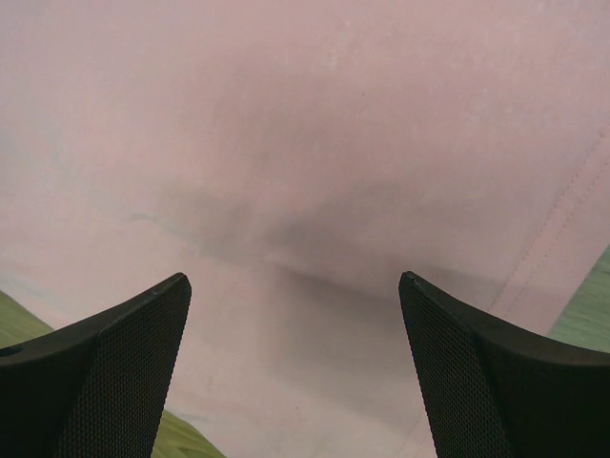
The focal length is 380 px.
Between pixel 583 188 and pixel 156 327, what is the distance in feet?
0.550

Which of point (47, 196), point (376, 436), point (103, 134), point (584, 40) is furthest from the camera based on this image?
point (47, 196)

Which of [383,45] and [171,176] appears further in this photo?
[171,176]

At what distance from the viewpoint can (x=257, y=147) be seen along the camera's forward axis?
0.619 ft

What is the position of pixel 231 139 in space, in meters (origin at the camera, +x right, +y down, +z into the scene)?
(-0.039, -0.047, 0.193)

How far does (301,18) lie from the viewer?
0.172m

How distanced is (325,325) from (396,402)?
0.052 metres

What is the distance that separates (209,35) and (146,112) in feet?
0.180

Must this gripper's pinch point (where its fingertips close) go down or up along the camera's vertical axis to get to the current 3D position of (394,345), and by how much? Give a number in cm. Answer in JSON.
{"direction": "down", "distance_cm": 3.7}

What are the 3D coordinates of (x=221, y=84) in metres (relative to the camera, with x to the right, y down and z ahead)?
(-0.044, -0.074, 0.189)

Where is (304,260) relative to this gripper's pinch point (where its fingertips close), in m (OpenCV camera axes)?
(0.004, -0.004, 0.042)

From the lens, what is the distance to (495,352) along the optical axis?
0.073 metres

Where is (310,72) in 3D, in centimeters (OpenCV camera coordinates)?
(0.1, -7.4, 17.5)

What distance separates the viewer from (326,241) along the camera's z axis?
18.5 centimetres

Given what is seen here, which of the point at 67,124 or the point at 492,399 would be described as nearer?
the point at 492,399

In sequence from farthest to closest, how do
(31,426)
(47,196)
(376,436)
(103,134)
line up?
(47,196) > (103,134) > (376,436) > (31,426)

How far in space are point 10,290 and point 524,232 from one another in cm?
32.8

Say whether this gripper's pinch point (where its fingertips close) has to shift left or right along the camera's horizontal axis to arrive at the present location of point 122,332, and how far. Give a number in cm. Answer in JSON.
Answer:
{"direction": "left", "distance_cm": 4.2}

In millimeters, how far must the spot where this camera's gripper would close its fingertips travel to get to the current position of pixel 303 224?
45

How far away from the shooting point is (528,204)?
0.508 feet

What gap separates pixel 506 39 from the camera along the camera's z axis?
148 mm

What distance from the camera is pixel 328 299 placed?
0.190m

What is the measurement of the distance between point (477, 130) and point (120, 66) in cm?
18.9

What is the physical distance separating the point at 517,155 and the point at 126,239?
212 millimetres

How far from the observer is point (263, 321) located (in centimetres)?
20.4

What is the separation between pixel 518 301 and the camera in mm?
162

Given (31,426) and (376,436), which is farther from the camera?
(376,436)
